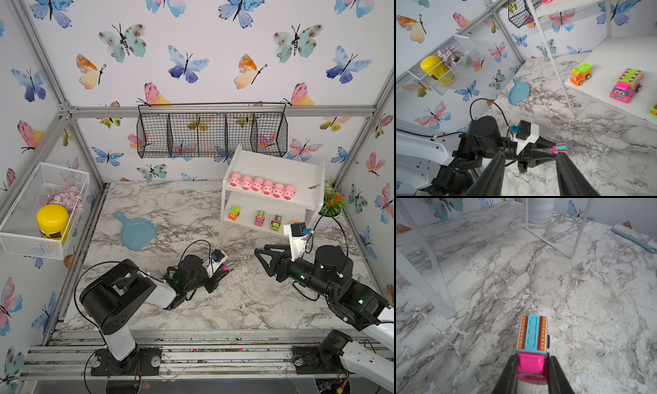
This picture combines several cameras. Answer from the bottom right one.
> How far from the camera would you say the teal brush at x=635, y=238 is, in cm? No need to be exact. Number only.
35
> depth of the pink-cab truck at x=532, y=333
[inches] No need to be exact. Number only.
3
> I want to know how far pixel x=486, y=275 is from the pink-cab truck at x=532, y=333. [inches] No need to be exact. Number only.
7
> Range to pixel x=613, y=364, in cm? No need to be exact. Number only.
14
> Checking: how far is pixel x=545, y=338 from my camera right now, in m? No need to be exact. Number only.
0.09
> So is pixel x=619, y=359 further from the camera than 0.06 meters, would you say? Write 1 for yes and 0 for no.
1
